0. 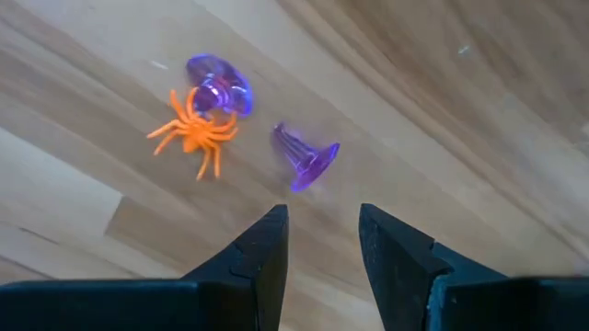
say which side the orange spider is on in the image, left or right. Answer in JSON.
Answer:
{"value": "left"}
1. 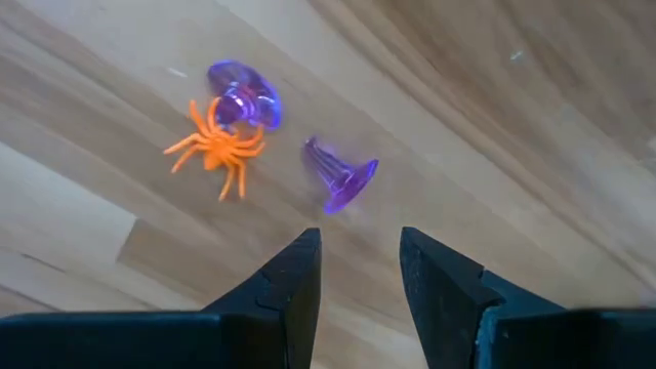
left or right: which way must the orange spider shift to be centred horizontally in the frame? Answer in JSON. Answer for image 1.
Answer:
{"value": "right"}
